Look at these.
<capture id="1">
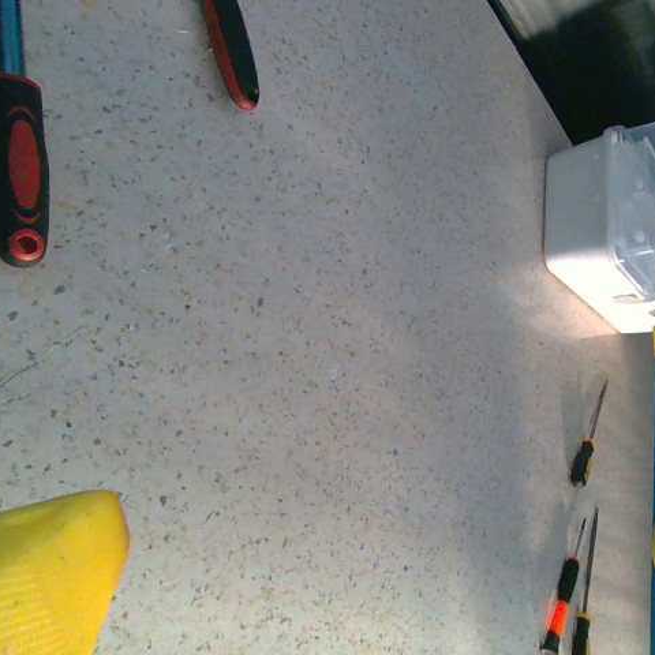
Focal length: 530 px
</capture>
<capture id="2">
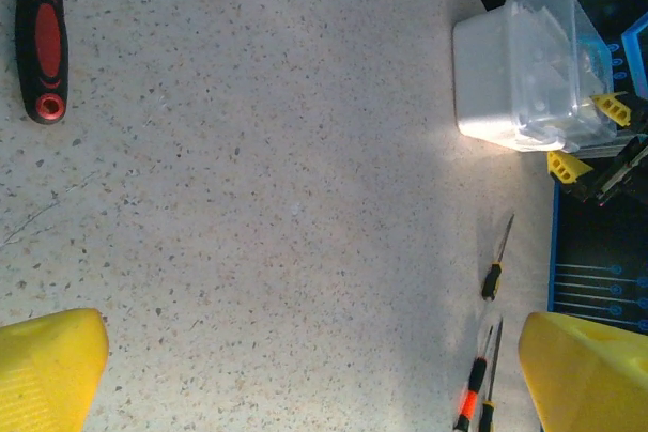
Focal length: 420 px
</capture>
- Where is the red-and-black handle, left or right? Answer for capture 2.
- left
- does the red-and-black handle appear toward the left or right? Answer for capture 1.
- left
